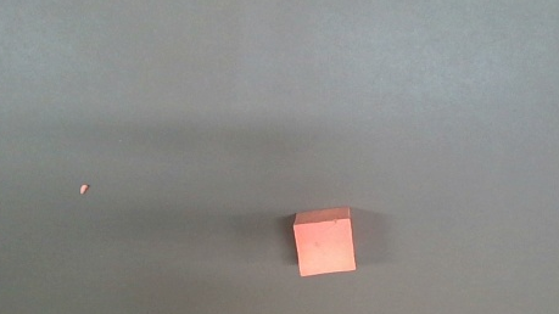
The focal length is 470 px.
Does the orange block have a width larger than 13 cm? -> no
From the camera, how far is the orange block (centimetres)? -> 51.4
